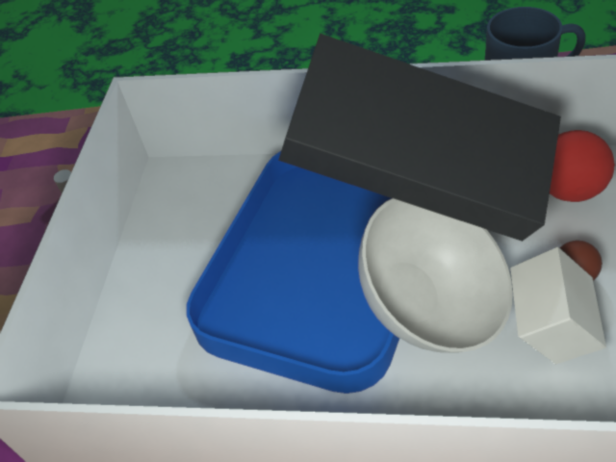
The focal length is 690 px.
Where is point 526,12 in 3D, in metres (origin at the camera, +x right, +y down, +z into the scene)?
(0.261, -0.262, 0.830)

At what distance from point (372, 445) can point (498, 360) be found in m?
0.175

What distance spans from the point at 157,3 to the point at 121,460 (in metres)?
2.096

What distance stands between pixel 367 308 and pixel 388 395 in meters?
0.092

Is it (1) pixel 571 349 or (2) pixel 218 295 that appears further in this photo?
(2) pixel 218 295

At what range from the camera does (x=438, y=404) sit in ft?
1.973

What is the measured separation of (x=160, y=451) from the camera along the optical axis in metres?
0.553

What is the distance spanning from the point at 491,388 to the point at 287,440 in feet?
0.654

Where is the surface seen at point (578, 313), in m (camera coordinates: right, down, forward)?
(0.224, 0.068, 0.573)

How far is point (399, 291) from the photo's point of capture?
0.635 metres

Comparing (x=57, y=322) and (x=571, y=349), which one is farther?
(x=57, y=322)

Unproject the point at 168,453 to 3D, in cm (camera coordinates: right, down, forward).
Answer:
(-11.1, 17.8, 55.4)

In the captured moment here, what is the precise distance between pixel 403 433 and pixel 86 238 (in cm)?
38.5

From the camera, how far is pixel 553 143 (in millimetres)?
611

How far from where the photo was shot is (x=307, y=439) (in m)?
0.506

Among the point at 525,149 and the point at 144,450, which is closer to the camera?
the point at 144,450

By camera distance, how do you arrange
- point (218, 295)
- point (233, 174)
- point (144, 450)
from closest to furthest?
point (144, 450) → point (218, 295) → point (233, 174)

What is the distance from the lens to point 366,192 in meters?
0.771

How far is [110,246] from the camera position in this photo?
2.468ft

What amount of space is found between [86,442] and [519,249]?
44.1 cm

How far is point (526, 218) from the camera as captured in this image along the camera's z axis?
58.0 cm

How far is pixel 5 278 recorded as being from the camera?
0.764 meters

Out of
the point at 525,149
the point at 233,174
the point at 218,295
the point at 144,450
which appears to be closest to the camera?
the point at 144,450
